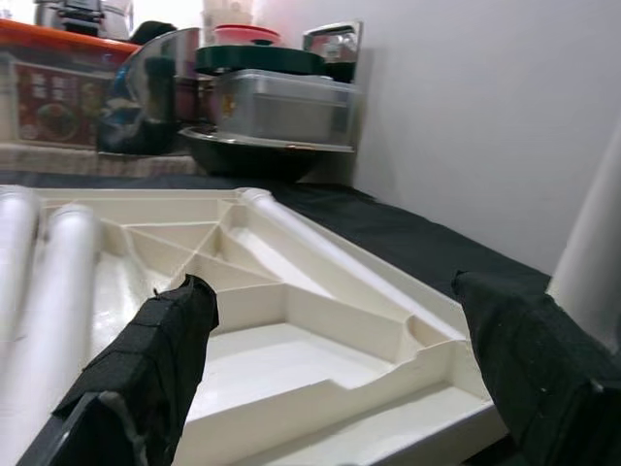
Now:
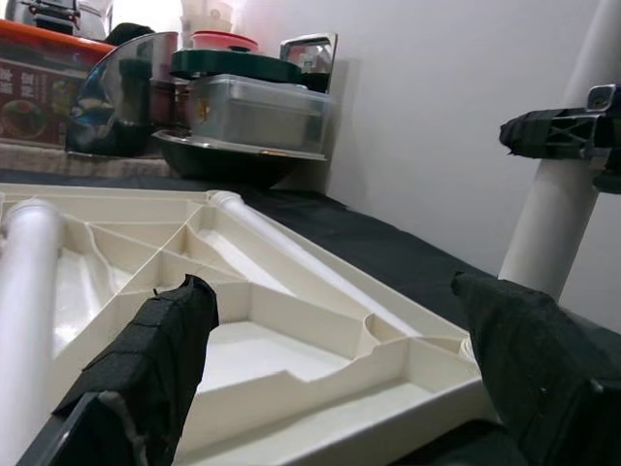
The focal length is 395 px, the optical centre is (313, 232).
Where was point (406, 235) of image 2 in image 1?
[437, 227]
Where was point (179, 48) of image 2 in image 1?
[201, 43]
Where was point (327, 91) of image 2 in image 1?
[352, 81]
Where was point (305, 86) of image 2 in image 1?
[329, 77]
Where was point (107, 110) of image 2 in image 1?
[134, 109]
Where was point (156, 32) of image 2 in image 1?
[179, 29]
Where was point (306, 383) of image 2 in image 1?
[349, 391]
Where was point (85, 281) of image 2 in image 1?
[124, 285]
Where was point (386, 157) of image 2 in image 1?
[415, 147]
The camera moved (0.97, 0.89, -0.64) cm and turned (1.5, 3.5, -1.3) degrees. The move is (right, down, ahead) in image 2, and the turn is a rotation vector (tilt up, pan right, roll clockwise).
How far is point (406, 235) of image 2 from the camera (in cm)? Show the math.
In image 1: (437, 227)
Lens distortion: small
Corrected for the turn = (437, 227) rotated by (-1.5, -3.5, 1.3) degrees = (411, 240)
Shift in x = 411 - 406 = 5 px, too small to triangulate
Depth by eye ≈ 73.5 cm
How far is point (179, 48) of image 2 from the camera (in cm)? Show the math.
In image 1: (201, 43)
Lens distortion: small
Corrected for the turn = (201, 43) rotated by (-1.5, -3.5, 1.3) degrees = (180, 49)
Shift in x = 180 - 179 = 1 px, too small to triangulate
Depth by eye ≈ 117.8 cm
